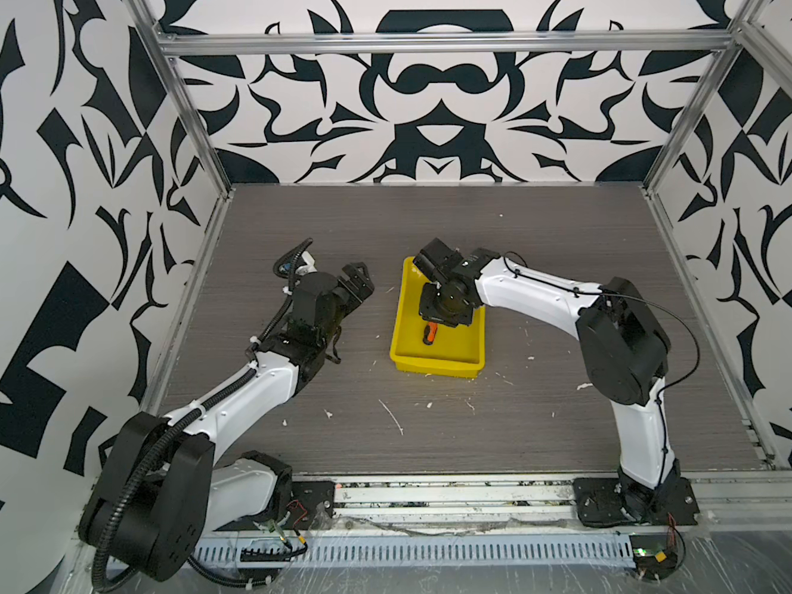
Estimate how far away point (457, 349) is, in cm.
93.4
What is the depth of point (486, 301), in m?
0.675
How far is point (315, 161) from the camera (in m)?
1.226
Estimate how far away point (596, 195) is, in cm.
125.1
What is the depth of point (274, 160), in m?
1.215
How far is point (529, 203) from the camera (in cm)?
125.5
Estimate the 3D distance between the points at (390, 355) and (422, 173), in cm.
56.1
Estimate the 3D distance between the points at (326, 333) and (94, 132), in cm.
54.0
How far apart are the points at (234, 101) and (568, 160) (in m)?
0.865
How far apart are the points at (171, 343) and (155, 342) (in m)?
0.045
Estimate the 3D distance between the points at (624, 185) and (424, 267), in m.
0.767
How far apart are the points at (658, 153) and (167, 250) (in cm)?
124.6
